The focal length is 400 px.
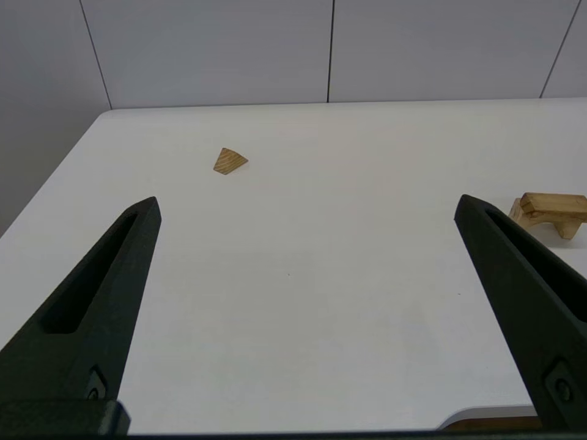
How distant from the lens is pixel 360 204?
1.574ft

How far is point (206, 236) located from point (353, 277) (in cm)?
16.5

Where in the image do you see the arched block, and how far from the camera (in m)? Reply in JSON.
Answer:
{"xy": [568, 230], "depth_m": 0.420}

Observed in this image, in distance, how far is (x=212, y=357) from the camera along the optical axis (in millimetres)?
317

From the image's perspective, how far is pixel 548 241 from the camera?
430 mm

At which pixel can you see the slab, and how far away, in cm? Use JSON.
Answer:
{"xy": [556, 206], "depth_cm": 40.8}

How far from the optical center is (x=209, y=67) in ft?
2.222

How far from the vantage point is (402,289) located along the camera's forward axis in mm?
376

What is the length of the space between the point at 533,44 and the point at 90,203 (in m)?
0.741

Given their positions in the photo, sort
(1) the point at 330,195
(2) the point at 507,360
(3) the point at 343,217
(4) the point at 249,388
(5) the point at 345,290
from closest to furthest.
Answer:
(4) the point at 249,388
(2) the point at 507,360
(5) the point at 345,290
(3) the point at 343,217
(1) the point at 330,195

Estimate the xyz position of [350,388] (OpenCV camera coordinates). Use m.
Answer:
(0.043, 0.128, 0.298)

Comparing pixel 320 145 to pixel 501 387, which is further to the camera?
pixel 320 145

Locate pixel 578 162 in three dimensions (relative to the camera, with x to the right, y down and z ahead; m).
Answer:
(0.402, -0.080, 0.561)

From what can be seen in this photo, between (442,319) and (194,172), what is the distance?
36.2 centimetres

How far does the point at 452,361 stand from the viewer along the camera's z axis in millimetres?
317

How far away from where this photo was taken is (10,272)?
387 millimetres

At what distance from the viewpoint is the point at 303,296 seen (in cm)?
36.8

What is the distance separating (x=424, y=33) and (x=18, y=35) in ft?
2.188

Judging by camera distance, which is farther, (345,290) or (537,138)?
(537,138)
